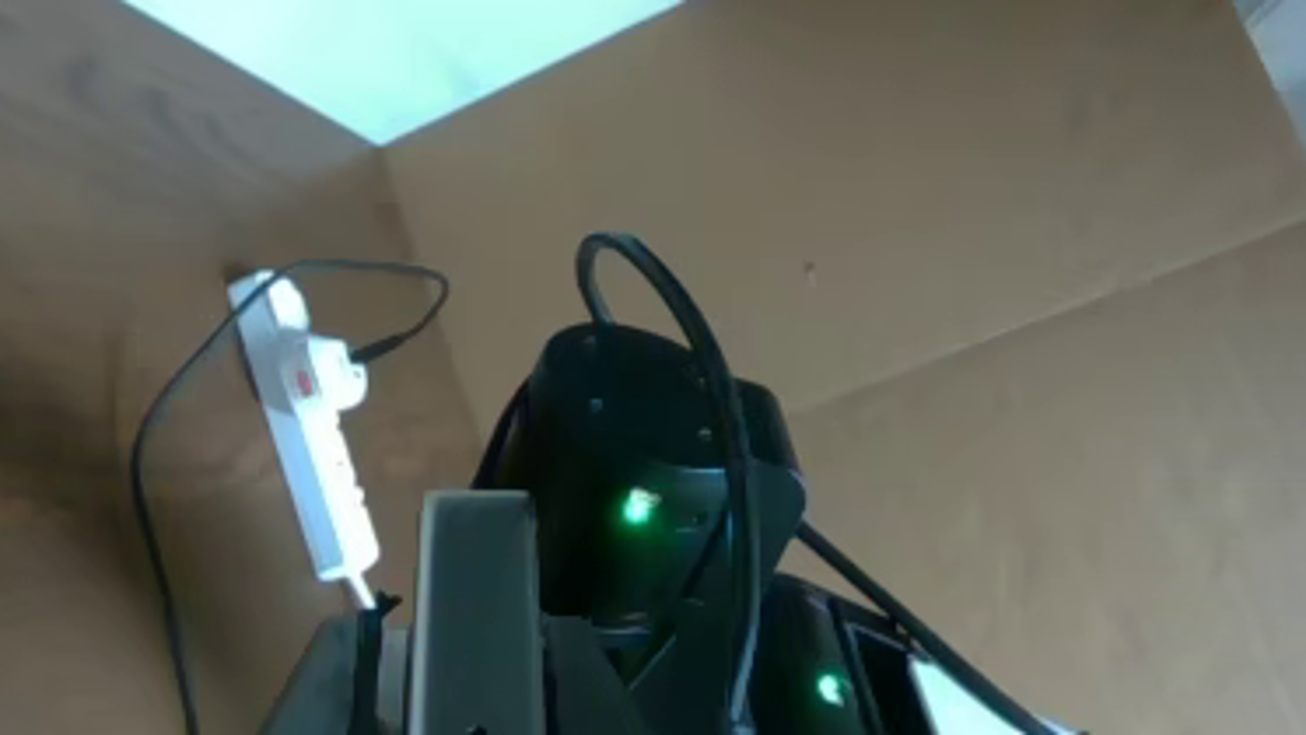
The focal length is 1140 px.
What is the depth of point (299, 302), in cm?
79.7
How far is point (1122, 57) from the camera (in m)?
0.996
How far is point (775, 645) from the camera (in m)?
0.273
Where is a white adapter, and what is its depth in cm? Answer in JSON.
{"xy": [313, 383], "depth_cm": 73.7}
